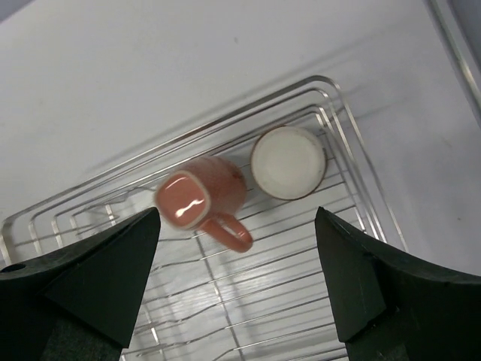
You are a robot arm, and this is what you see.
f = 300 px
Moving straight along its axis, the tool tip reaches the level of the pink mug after 2.9 inches.
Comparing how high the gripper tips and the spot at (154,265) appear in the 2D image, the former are higher.
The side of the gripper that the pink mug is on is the left.
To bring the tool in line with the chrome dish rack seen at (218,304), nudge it left.
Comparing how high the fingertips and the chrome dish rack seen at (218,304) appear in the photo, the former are higher.
